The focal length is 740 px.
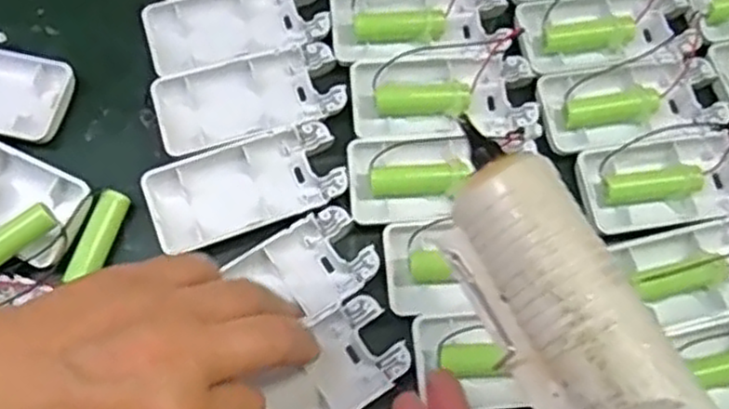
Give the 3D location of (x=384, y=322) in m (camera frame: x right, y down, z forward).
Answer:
(0.010, 0.056, 0.354)

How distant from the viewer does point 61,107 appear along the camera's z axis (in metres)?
0.385

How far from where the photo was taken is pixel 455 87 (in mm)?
386

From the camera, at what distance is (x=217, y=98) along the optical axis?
1.293 ft

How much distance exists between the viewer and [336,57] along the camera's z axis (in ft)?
1.289

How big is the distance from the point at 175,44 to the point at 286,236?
0.127m

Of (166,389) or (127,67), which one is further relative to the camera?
(127,67)

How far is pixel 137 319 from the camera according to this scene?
0.858ft

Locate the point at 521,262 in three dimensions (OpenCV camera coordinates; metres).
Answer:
(0.052, 0.019, 0.244)

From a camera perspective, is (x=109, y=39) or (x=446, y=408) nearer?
(x=446, y=408)

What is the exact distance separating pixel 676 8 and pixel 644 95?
0.060m

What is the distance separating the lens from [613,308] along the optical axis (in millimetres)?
235

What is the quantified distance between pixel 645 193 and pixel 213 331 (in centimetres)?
22.4

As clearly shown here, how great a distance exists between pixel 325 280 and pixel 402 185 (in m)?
0.060

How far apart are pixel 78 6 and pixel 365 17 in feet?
0.528

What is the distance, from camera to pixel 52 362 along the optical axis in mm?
245

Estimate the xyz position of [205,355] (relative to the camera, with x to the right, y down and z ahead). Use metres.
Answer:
(-0.058, 0.055, 0.269)

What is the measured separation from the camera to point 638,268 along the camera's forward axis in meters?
0.357

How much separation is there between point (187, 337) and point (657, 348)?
0.523 feet

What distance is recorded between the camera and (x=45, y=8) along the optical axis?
416 millimetres

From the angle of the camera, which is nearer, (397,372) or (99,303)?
(99,303)

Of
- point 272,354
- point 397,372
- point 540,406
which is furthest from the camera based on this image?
point 397,372

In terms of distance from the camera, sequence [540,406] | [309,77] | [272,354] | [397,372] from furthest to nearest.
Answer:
[309,77] → [397,372] → [272,354] → [540,406]
